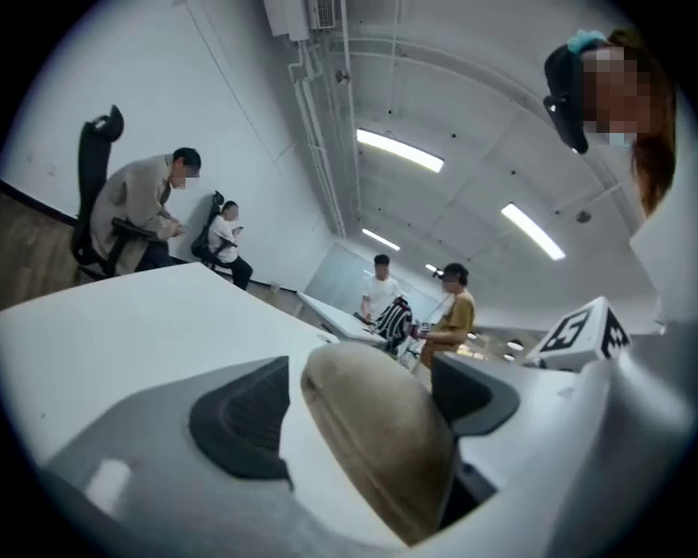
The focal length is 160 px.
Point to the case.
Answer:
[376, 436]

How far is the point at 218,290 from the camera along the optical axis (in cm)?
36.7

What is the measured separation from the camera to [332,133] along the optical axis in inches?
93.85

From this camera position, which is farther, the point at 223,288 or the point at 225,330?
the point at 223,288

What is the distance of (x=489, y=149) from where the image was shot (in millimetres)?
1509

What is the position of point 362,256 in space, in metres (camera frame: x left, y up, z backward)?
(-0.210, 0.641, -5.206)

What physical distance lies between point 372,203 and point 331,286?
9.060ft

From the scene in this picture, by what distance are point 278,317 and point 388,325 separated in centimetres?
111.6

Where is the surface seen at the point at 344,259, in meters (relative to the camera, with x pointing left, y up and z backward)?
(0.383, 0.539, -5.233)

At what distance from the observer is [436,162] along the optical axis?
4.992 feet

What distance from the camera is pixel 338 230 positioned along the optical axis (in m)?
5.112

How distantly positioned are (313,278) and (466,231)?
14.615 ft

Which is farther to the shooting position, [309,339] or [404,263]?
[404,263]

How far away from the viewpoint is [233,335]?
257 millimetres

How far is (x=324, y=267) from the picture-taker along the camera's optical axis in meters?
5.245

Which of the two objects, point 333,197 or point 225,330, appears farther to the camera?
point 333,197

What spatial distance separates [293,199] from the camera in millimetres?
2968

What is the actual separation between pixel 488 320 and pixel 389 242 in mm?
3525
